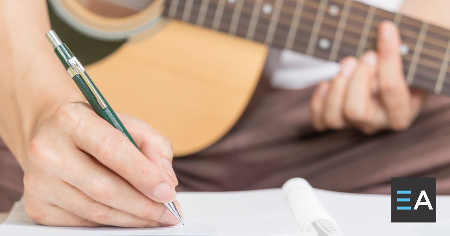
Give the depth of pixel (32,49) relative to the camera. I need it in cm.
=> 45.8 cm
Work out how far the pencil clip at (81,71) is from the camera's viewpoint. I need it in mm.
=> 364 mm
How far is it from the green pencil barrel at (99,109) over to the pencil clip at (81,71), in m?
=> 0.025 m
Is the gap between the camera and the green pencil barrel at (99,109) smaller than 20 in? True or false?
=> true
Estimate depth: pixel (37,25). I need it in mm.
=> 473 mm
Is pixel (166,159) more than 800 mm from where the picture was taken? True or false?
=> false
